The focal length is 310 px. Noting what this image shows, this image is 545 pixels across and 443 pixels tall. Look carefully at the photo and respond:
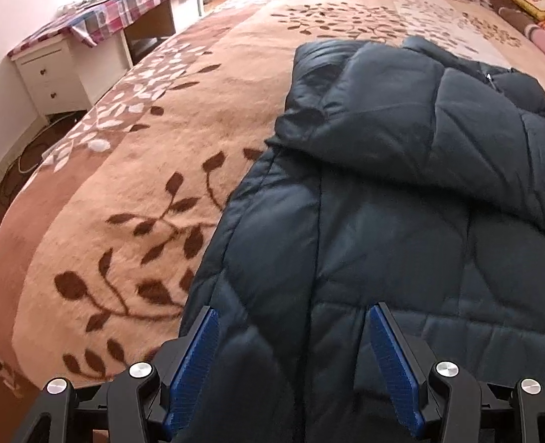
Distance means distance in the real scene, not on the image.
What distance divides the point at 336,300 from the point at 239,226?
0.07m

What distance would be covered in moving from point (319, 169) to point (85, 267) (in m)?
0.19

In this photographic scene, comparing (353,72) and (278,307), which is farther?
(353,72)

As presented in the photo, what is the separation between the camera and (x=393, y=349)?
0.09 meters

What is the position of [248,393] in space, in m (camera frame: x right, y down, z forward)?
(-0.012, 0.077, 0.123)

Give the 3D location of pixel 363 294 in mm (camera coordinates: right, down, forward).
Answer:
(46, 37, 148)

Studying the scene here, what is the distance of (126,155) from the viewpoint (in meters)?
0.28

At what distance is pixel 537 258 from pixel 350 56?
23.3cm

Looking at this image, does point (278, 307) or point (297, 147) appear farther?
point (297, 147)

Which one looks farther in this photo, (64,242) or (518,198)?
(64,242)

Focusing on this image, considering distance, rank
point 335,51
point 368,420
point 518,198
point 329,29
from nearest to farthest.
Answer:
point 368,420, point 518,198, point 335,51, point 329,29

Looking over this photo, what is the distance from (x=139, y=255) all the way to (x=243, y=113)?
0.18m

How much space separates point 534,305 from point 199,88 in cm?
39.1

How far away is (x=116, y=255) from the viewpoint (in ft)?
0.67

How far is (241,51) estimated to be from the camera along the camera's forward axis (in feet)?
1.34

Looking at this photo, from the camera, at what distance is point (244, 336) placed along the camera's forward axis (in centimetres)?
13.7

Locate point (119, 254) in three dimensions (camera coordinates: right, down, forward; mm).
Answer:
(-113, 23, 205)

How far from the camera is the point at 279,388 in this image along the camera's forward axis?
4.98 inches

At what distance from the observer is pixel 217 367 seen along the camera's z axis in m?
0.13

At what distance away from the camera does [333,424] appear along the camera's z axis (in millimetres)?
119

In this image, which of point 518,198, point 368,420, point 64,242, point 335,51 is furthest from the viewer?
point 335,51

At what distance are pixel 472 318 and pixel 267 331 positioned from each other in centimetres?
10.9

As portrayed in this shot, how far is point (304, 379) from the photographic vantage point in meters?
0.13
